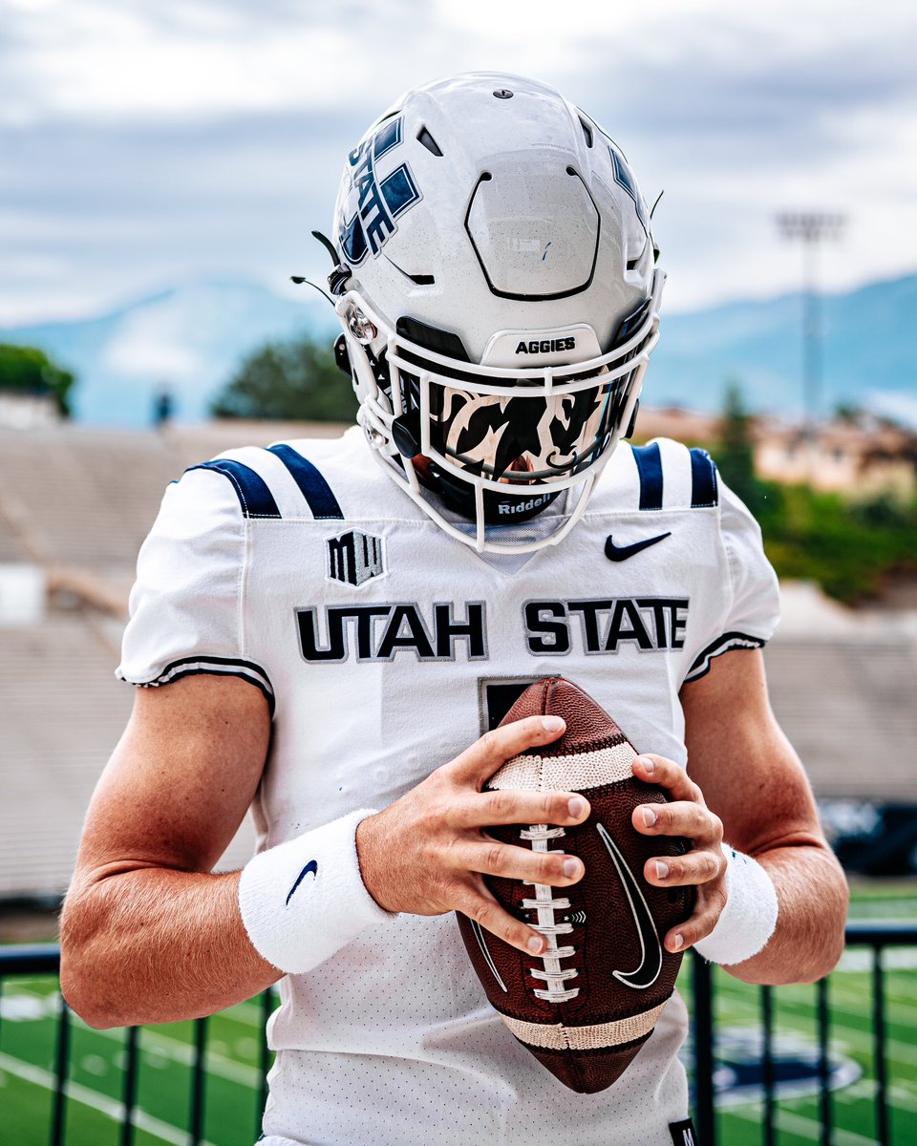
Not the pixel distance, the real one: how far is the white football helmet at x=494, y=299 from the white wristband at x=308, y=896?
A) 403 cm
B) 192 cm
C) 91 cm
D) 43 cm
D) 43 cm

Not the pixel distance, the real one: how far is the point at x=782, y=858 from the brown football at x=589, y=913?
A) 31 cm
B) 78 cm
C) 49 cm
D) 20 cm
A) 31 cm

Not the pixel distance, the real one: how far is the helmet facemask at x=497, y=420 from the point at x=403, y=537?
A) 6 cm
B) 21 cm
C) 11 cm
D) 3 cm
C) 11 cm

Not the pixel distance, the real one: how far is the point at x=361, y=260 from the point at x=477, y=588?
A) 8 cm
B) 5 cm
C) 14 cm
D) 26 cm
D) 26 cm

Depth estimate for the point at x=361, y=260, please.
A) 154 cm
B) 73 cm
A) 154 cm

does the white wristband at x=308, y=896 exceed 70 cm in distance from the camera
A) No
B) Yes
B) Yes

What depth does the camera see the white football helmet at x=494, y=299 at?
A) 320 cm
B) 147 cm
B) 147 cm

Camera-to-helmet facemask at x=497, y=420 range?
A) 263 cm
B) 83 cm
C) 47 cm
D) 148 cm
D) 148 cm

